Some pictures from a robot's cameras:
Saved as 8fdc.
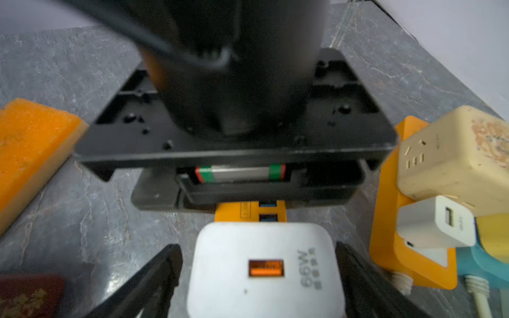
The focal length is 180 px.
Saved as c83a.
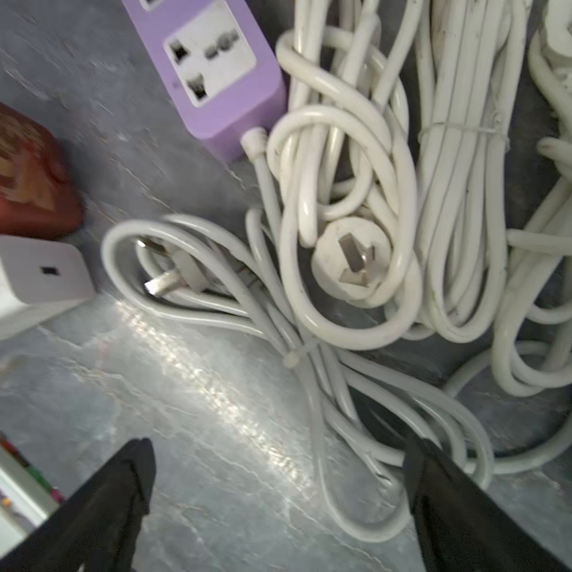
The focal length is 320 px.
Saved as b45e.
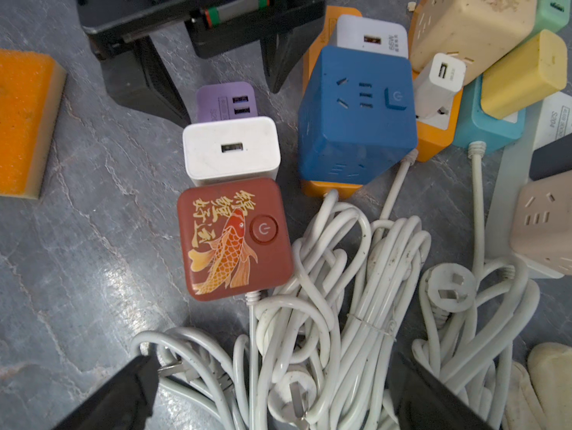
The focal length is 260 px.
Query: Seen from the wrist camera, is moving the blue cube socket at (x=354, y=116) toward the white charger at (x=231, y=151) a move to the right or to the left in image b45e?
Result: left
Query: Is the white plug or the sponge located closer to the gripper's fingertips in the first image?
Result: white plug
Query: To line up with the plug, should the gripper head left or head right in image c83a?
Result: left
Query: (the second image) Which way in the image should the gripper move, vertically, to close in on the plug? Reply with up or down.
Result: up
